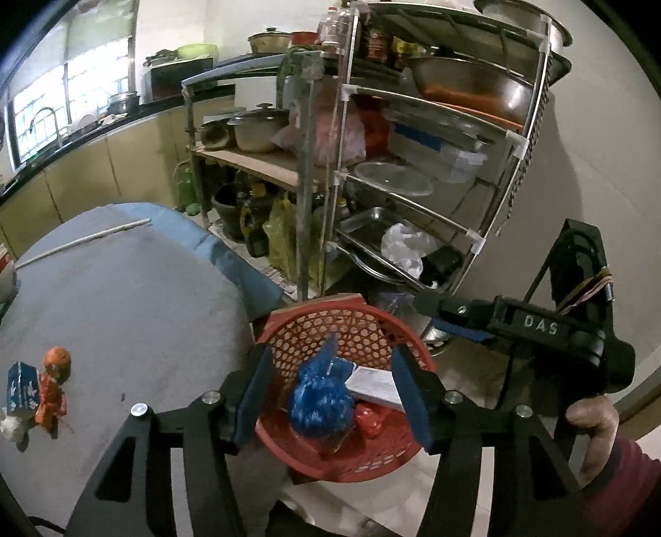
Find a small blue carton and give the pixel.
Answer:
(21, 388)

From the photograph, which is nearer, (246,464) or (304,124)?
(246,464)

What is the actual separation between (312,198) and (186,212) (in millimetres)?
1336

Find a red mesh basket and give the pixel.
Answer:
(314, 331)

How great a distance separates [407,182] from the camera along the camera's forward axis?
492mm

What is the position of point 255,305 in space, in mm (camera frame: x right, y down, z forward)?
(-138, 41, 459)

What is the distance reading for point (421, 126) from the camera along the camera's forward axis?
0.496m

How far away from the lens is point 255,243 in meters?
0.894

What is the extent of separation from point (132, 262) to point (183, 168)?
1345 millimetres

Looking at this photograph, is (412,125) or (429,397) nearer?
(429,397)

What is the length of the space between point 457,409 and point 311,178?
52.0 centimetres

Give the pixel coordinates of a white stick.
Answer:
(83, 240)

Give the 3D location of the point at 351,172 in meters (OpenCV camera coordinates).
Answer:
(0.045, -0.230, 0.492)

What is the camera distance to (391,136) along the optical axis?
611 mm

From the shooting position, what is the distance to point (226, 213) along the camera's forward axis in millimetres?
886

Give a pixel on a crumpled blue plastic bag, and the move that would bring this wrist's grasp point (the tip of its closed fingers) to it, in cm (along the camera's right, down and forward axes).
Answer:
[322, 397], offset (-0.6, 7.4, 9.7)

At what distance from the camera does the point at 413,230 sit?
0.633 metres

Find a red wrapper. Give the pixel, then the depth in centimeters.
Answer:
(370,417), 33.2 centimeters

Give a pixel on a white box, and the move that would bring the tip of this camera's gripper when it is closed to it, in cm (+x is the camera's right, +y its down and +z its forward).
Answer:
[374,386], offset (5.9, 10.1, 18.2)

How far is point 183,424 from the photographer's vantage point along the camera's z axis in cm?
6.4

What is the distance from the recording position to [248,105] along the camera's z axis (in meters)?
1.175

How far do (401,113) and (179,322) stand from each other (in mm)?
638
